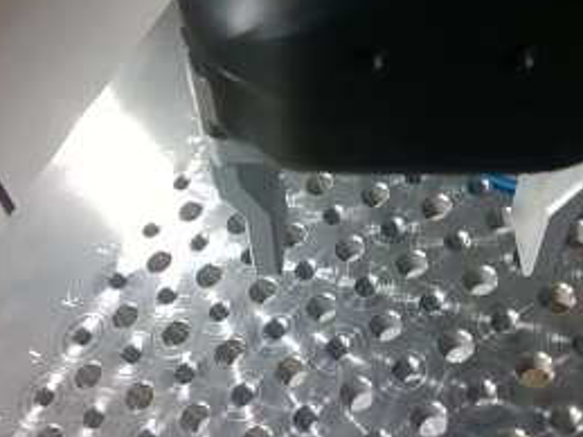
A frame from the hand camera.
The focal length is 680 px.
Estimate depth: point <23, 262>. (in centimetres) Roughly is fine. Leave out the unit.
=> 24
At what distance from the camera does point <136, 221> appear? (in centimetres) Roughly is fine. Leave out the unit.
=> 24
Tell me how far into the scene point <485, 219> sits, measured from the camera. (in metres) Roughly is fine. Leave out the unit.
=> 0.19
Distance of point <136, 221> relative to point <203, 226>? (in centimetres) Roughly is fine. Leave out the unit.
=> 3
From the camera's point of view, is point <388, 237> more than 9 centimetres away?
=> yes
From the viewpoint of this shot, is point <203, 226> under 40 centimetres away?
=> yes
